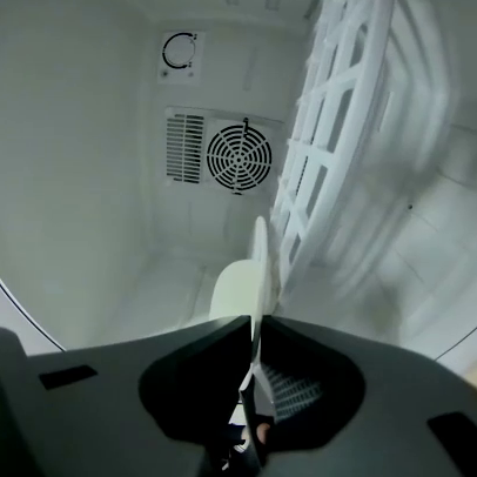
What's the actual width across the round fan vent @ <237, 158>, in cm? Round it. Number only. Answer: 8
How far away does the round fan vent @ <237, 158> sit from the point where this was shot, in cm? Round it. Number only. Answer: 20
